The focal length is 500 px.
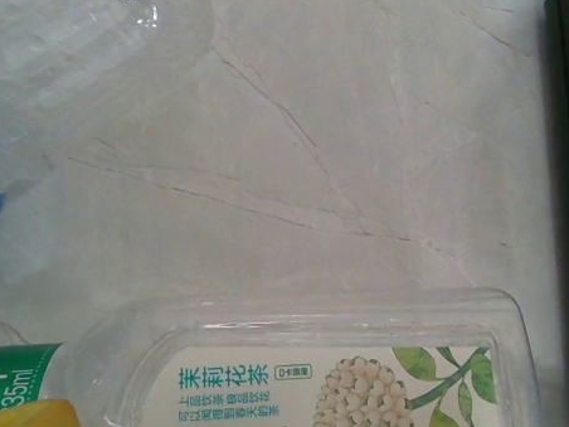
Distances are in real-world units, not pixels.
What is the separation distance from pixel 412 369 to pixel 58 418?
70 millimetres

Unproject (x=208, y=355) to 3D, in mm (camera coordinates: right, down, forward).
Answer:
(-15, 29, 101)

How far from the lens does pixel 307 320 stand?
0.361 feet

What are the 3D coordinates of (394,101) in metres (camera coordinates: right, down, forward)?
(0.043, -0.044, 0.193)

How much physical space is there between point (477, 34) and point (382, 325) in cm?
15.5

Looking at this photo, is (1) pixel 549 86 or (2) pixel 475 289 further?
(1) pixel 549 86

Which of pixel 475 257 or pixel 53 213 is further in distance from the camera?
pixel 475 257

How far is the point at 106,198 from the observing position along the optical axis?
160 mm

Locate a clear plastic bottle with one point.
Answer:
[330, 409]

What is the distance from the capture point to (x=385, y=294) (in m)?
0.17

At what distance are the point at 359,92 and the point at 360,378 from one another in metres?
0.12

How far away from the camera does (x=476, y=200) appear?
19.1 centimetres

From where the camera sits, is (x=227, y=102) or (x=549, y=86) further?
(x=549, y=86)

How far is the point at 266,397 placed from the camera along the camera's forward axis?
0.324 feet

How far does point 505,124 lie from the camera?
202 millimetres

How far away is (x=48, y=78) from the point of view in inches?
6.36

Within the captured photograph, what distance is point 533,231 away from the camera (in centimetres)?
19.3

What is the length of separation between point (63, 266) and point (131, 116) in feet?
0.17
